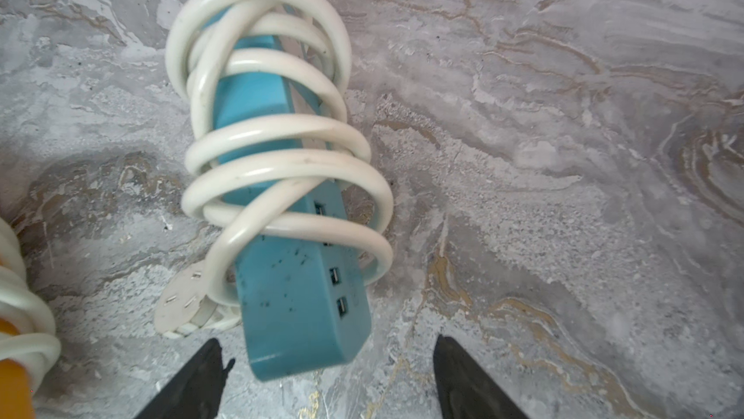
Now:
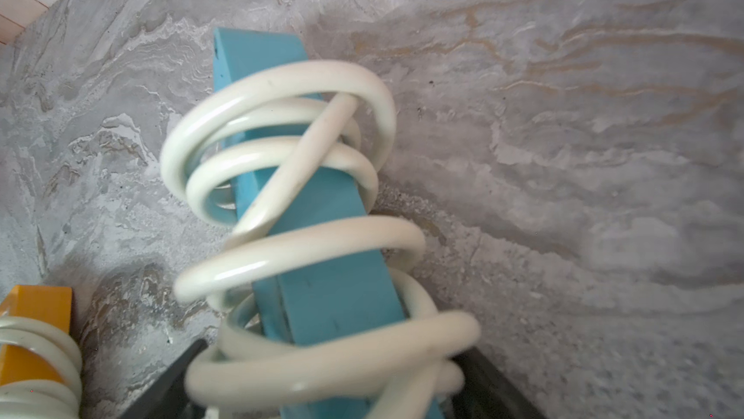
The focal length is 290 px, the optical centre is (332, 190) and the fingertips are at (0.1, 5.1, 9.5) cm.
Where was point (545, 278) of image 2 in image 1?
[494, 171]
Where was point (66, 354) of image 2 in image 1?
[10, 241]
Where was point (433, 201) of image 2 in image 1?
[433, 120]
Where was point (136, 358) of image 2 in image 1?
[116, 248]
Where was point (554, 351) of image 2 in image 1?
[495, 212]
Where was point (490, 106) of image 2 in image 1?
[473, 63]
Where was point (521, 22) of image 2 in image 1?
[496, 14]
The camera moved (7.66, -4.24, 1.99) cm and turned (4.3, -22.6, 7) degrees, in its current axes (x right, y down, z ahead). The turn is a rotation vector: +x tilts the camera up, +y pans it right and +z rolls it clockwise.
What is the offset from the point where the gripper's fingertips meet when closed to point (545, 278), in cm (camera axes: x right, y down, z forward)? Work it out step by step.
Match in image 1: (494, 171)
Lens distortion: small
Without the rotation = (494, 171) rotated by (-4.3, 22.6, -7) degrees = (694, 153)
Shift in x = 694 - 545 = 149 px
Pixels from centre = 694 - 332 = 362 px
Depth = (focal length × move right - pixels from centre × move ahead) / shift = (290 × 7.66 - 362 × 1.99) / 149 = (2221.4 - 720.38) / 149 = 1501.02 / 149 = 10.1 cm
Right of the camera ≈ 7.4 cm
Down from the camera ≈ 2.9 cm
Offset = (right, down, depth) - fingertips = (7.4, 2.9, 10.1) - (0.1, 5.1, 9.5) = (7.3, -2.2, 0.6) cm
Between the fingers? no
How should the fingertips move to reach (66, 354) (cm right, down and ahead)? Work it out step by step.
Match in image 1: (10, 241)
Lens distortion: small
Without the rotation = (10, 241) rotated by (-4.3, 22.6, -7) degrees = (198, 271)
Shift in x = 198 - 66 = 132 px
Pixels from centre = 198 - 332 = -134 px
Depth = (focal length × move right - pixels from centre × move ahead) / shift = (290 × 7.66 - (-134) × 1.99) / 132 = (2221.4 - (-266.66)) / 132 = 2488.06 / 132 = 18.8 cm
Right of the camera ≈ -17.3 cm
Down from the camera ≈ 9.9 cm
Offset = (right, down, depth) - fingertips = (-17.3, 9.9, 18.8) - (0.1, 5.1, 9.5) = (-17.4, 4.8, 9.3) cm
Between the fingers? no
